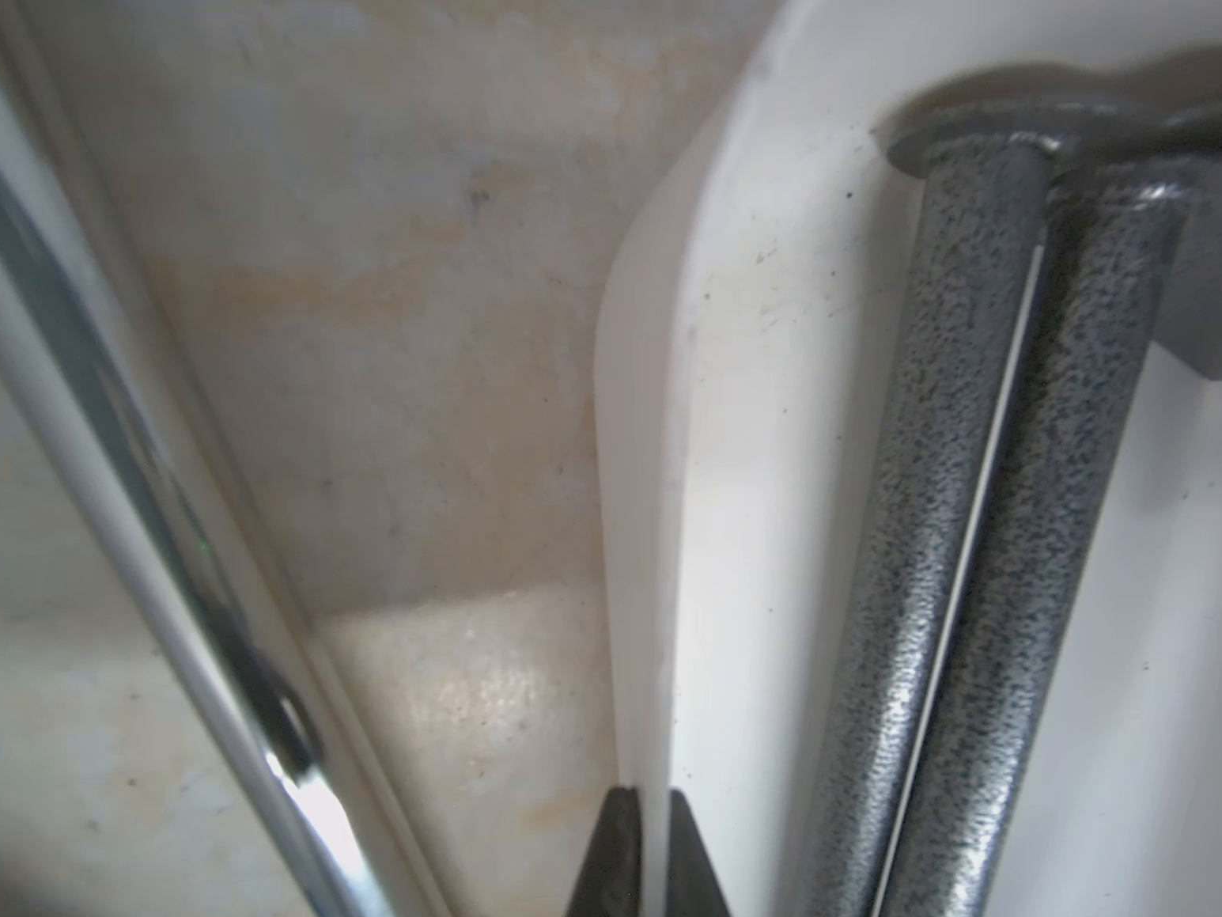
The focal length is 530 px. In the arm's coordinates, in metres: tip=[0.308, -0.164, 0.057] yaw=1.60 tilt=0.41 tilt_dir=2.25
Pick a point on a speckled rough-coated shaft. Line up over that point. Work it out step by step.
Speckled rough-coated shaft: at (1114, 229)
Spot straight below the gripper: (565, 660)
Offset right in the picture ≈ 0.084 m
Offset up in the picture ≈ 0.091 m
Picture right, in the arm's axes = (cos(yaw), sin(yaw)) = (cos(1.60), sin(1.60)) = (-0.029, 1.000)
Picture up, in the arm's axes = (-sin(yaw), cos(yaw)) = (-1.000, -0.029)
Move = offset right * picture right + offset up * picture up = 0.084 * (-0.029, 1.000) + 0.091 * (-1.000, -0.029) = (-0.093, 0.081) m
New position = tip + move = (0.308, -0.164) + (-0.093, 0.081) = (0.215, -0.083) m
Distance to move = sqrt((-0.093)^2 + 0.081^2) = 0.123 m
Lined up before the move (within 0.02 m)? 0.123 >= 0.02, so no
